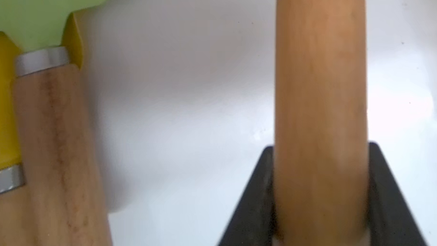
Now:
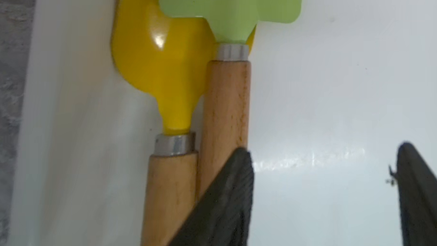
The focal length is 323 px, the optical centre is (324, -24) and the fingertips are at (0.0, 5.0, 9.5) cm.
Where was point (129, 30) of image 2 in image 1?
out of view
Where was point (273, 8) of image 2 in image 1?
out of view
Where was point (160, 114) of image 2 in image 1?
out of view
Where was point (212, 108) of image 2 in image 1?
[22, 134]
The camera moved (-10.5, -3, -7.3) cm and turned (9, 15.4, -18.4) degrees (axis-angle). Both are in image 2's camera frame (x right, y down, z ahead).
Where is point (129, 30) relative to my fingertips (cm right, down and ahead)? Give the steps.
Same point in image 1: out of view, so can't triangulate
Depth by eye: about 13.8 cm
Right of the camera: about -8.3 cm
Down from the camera: about 2.1 cm
Offset = (right, down, depth) - fingertips = (-8.3, 2.1, 13.8) - (0.0, 5.0, 9.5) = (-8.3, -2.9, 4.3) cm
Between the fingers? no
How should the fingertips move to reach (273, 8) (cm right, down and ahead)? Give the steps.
Same point in image 1: out of view, so can't triangulate
Depth by eye: about 16.6 cm
Right of the camera = (x - centre x) * depth / focal length = (273 - 324) * 16.6 / 323 = -2.6 cm
Down from the camera = (y - centre y) * depth / focal length = (8 - (-24)) * 16.6 / 323 = 1.6 cm
Offset = (right, down, depth) - fingertips = (-2.6, 1.6, 16.6) - (0.0, 5.0, 9.5) = (-2.6, -3.4, 7.1) cm
Between the fingers? no
